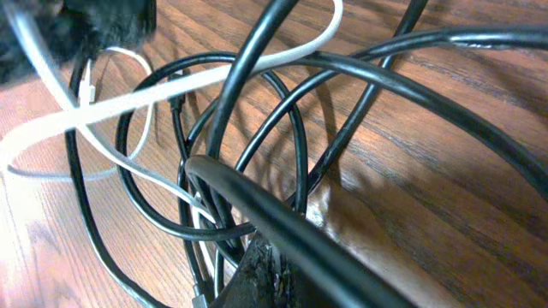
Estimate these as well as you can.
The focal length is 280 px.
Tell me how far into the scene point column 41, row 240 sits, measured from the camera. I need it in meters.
The depth is 0.296 m.

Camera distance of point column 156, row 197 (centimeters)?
About 18.2 cm from the camera.

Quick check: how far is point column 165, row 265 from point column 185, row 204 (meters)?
It's about 0.051 m.

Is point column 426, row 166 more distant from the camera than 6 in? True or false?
False.

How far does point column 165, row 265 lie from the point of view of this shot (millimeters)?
Maybe 173 mm.

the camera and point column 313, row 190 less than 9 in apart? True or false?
True.

